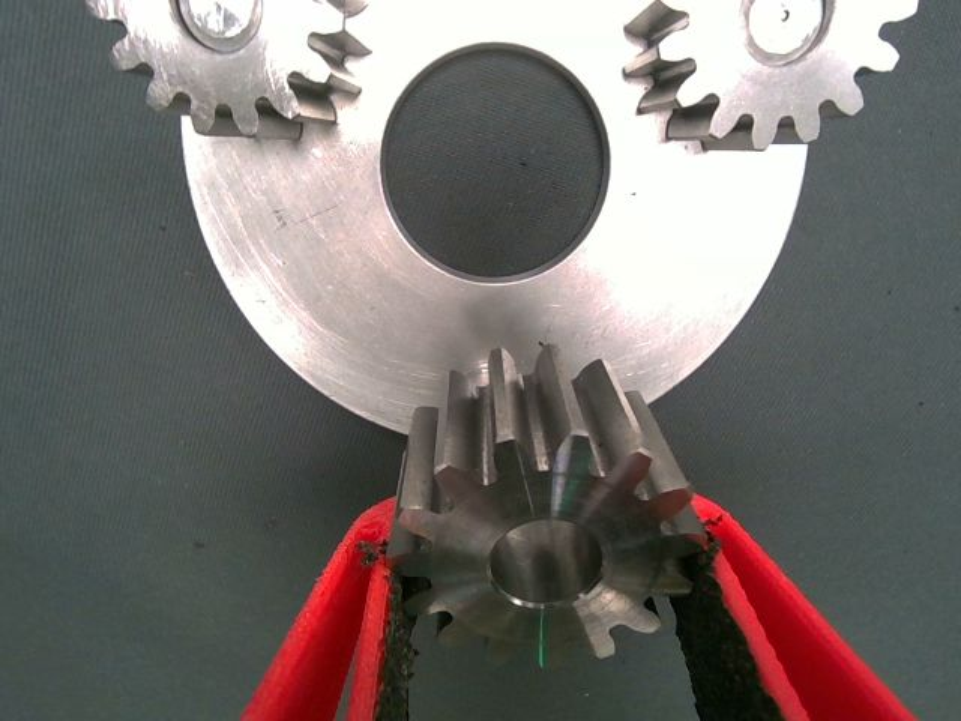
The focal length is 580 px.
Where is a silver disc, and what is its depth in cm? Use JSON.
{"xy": [365, 316], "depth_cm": 14.6}
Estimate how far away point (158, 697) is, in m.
0.200
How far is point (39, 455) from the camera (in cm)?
16.8
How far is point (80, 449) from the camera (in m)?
0.168
